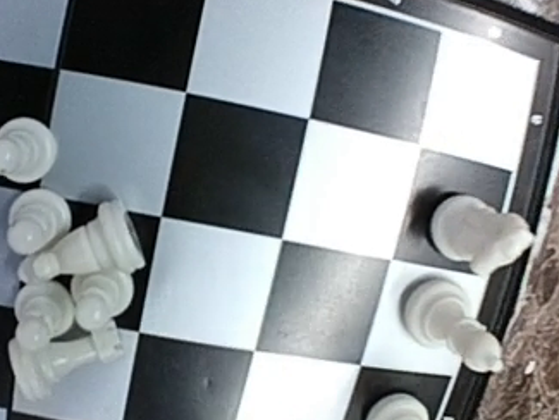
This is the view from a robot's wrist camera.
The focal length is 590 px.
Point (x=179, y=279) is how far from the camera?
15.0 cm
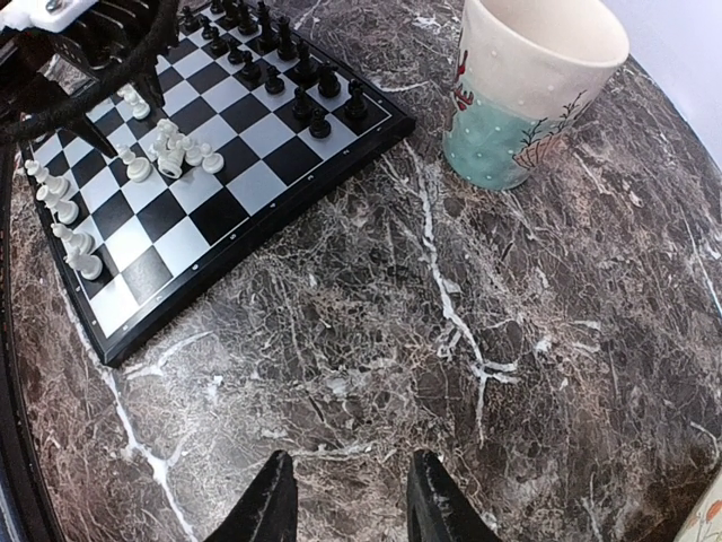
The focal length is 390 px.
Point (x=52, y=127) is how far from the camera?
8.2 cm
